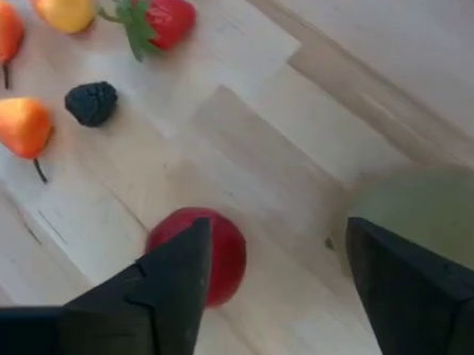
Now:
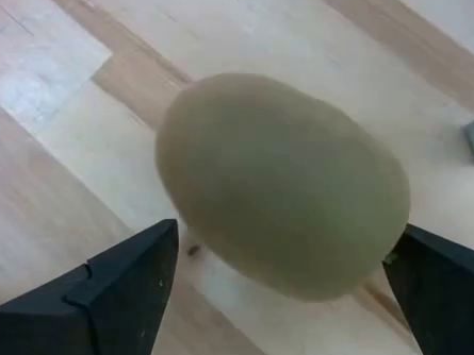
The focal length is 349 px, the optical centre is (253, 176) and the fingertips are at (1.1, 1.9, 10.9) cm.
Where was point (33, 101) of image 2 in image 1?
[245, 79]
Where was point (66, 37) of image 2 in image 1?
[266, 33]
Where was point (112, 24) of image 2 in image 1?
[300, 22]
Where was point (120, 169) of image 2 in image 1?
[312, 126]
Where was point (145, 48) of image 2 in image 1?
[327, 40]
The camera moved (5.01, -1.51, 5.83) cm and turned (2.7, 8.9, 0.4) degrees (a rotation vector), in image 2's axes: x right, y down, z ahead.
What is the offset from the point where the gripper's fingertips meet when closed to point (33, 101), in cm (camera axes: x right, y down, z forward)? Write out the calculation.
Match in image 1: (245, 79)
Lens distortion: small
With the camera's turn undone = (245, 79) rotated by (-2.7, -8.9, -0.4) degrees = (190, 95)
Shift in x = 190 - 33 = 157 px
Pixels from centre = 190 - 253 = -63 px
Depth = (focal length · move right - pixels from centre · move ahead) / shift = (349 · 5.01 - (-63) · 5.83) / 157 = (1748.49 - (-367.29)) / 157 = 2115.78 / 157 = 13.5 cm
Right of the camera = (x - centre x) · depth / focal length = (33 - 253) · 13.5 / 349 = -8.5 cm
Down from the camera = (y - centre y) · depth / focal length = (101 - 176) · 13.5 / 349 = -2.9 cm
From the fingertips = (right, down, depth) - fingertips = (-8.5, -2.9, 13.5) - (1.1, 1.9, 10.9) = (-9.6, -4.8, 2.6) cm
Between the fingers? no
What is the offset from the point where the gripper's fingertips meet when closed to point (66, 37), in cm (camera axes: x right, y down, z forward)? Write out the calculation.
Match in image 1: (266, 33)
Lens distortion: small
With the camera's turn undone = (266, 33) rotated by (-2.7, -8.9, -0.4) degrees = (211, 51)
Shift in x = 211 - 66 = 145 px
Pixels from centre = 211 - 253 = -42 px
Depth = (focal length · move right - pixels from centre · move ahead) / shift = (349 · 5.01 - (-42) · 5.83) / 145 = (1748.49 - (-244.86)) / 145 = 1993.35 / 145 = 13.7 cm
Right of the camera = (x - centre x) · depth / focal length = (66 - 253) · 13.7 / 349 = -7.3 cm
Down from the camera = (y - centre y) · depth / focal length = (37 - 176) · 13.7 / 349 = -5.5 cm
From the fingertips = (right, down, depth) - fingertips = (-7.3, -5.5, 13.7) - (1.1, 1.9, 10.9) = (-8.4, -7.4, 2.8) cm
Between the fingers? no
